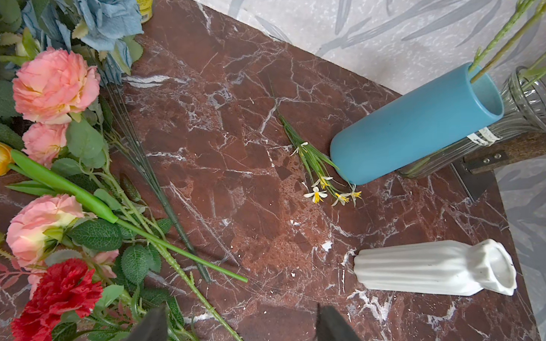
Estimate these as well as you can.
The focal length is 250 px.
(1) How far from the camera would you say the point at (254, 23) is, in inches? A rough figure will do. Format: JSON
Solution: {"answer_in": 20}
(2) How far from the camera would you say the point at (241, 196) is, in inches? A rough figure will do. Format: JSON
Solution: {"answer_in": 15}
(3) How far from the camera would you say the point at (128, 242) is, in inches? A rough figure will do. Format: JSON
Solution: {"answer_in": 11}
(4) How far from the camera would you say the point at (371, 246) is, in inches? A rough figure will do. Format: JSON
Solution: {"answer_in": 18}
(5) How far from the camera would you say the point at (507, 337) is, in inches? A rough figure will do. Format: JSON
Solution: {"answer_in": 22}
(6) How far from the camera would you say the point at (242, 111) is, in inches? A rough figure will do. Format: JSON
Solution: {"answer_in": 17}
